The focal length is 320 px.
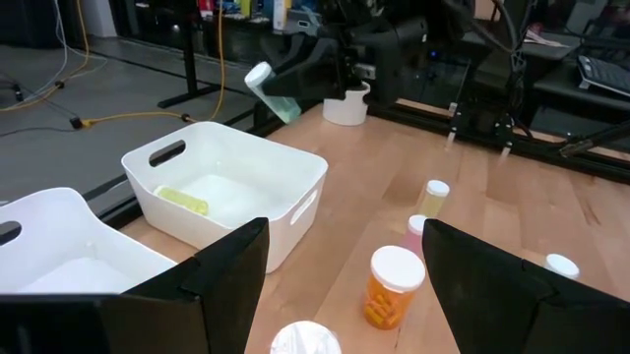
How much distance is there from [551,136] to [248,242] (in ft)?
2.724

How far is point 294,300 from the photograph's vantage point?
30.1 centimetres

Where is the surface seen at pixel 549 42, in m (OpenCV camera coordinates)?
(0.763, -0.454, 1.036)

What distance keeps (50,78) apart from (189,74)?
53.71 inches

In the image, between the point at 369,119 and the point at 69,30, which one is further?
the point at 69,30

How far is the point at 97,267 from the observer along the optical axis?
0.303 metres

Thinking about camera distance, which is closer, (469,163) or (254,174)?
(254,174)

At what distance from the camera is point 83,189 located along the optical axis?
68.36 inches

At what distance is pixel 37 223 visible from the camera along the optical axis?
27.4 centimetres

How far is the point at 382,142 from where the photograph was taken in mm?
610

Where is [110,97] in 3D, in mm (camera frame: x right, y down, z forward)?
(-1830, -733, 2789)

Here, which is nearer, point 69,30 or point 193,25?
point 193,25

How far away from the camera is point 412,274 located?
0.257m

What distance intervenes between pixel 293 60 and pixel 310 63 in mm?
32

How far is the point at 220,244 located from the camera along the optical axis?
0.273 feet

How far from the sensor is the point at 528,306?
60mm

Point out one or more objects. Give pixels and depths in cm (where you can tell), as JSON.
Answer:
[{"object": "yellowish bottle", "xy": [181, 200]}, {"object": "slim pale green bottle", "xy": [284, 107], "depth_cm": 33.0}]

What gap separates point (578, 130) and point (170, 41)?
409.0 cm
